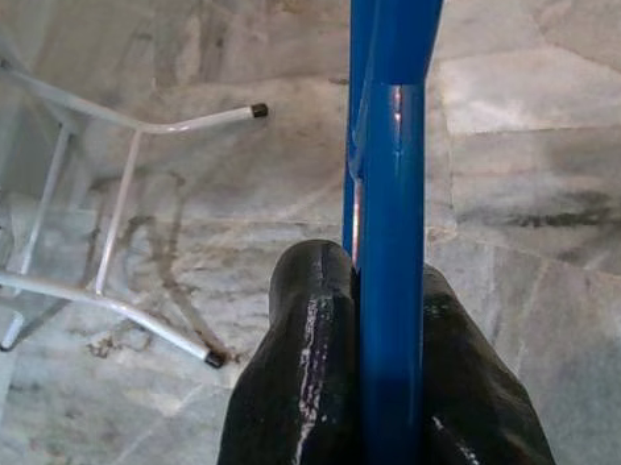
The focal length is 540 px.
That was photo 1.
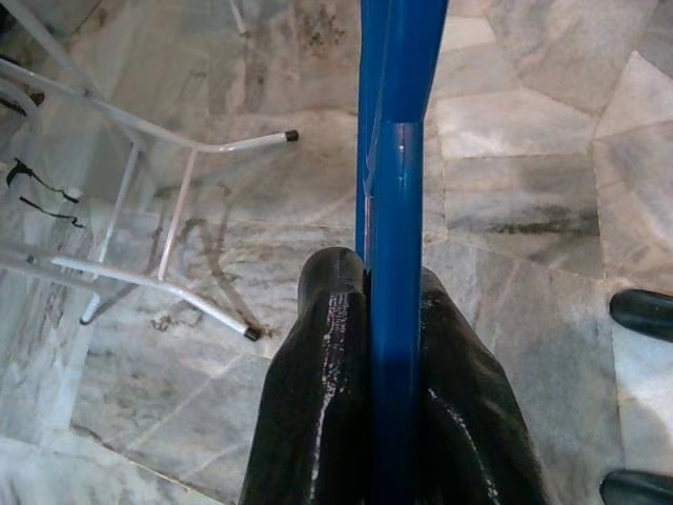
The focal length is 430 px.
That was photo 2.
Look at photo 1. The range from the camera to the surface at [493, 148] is 0.857 m.
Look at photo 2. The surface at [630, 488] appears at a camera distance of 0.591 m.
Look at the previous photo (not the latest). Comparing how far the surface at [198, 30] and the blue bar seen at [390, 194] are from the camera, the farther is the surface at [198, 30].
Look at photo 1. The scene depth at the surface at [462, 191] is 0.853 m.
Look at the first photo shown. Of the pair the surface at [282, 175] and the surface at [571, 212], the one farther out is the surface at [282, 175].
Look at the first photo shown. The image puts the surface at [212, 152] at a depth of 1.090 m.
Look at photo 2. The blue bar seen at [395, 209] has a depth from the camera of 0.061 m.
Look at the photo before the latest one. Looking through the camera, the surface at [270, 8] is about 1.146 m away.
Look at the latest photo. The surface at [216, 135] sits 1.167 m from the camera.
